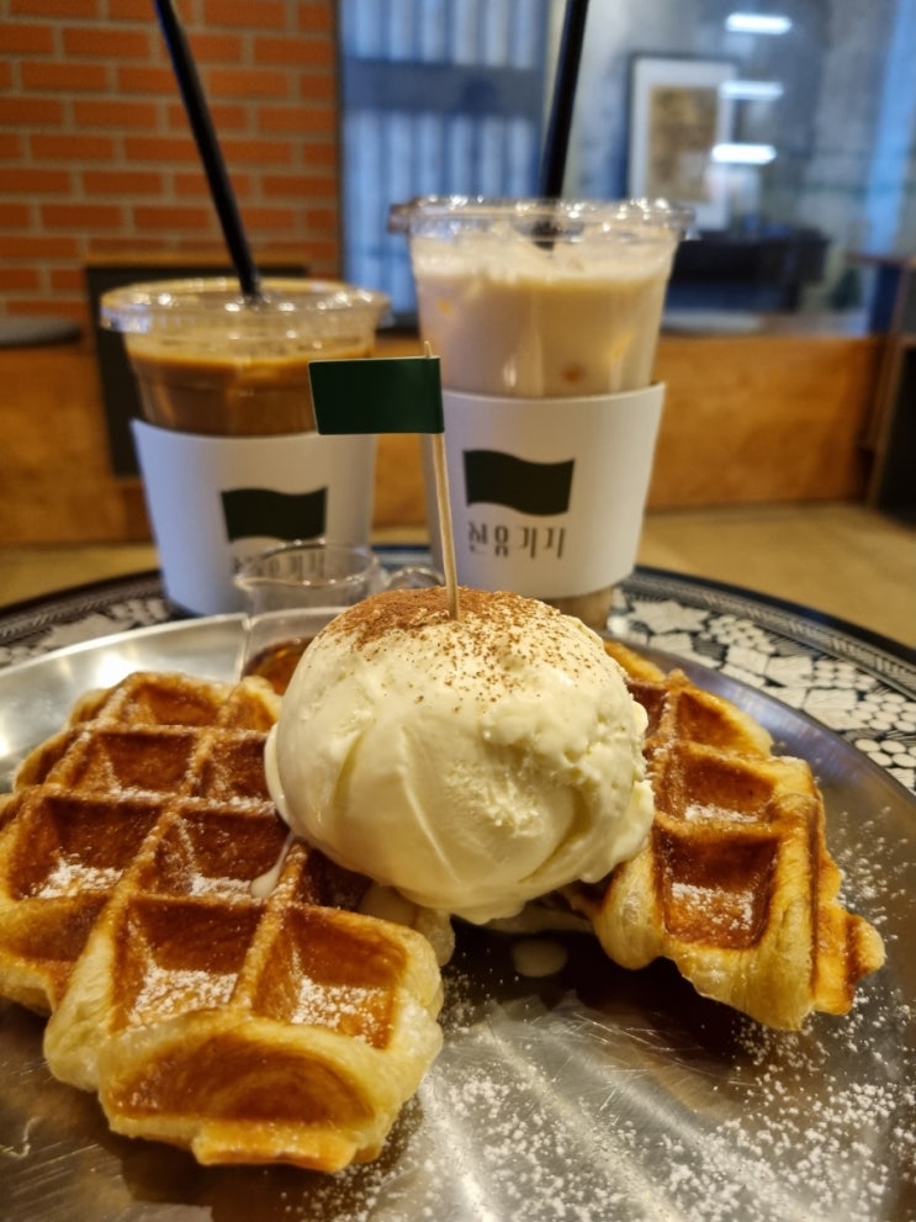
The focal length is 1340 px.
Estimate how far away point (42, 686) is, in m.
0.383
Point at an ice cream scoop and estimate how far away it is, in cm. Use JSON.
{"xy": [462, 751], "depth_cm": 26.3}
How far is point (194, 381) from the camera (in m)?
0.410
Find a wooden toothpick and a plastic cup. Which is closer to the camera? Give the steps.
Wooden toothpick: pixel (444, 517), depth ≈ 28.0 cm
Plastic cup: pixel (545, 382), depth ≈ 39.3 cm
Depths: 28.0 < 39.3
Closer: wooden toothpick
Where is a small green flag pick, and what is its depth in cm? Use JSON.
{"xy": [390, 412], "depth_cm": 26.8}
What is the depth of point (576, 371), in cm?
39.2
